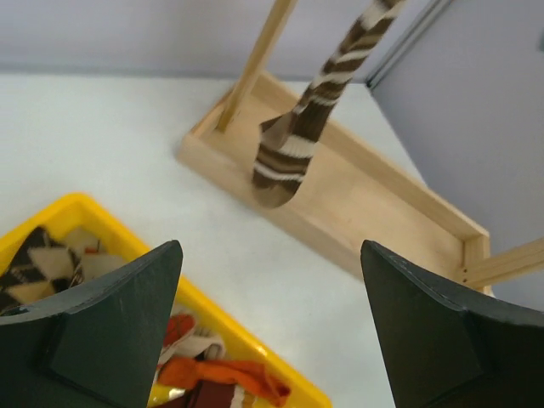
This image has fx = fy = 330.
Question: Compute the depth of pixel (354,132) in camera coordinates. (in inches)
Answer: 28.3 inches, roughly.

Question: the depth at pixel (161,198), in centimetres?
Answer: That's 45.7 centimetres.

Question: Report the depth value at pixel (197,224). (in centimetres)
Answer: Somewhere near 46.1 centimetres.

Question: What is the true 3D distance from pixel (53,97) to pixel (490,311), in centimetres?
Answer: I get 55.1 centimetres.

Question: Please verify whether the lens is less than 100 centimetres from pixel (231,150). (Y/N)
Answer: Y.

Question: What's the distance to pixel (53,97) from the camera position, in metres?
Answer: Looks like 0.456 metres.

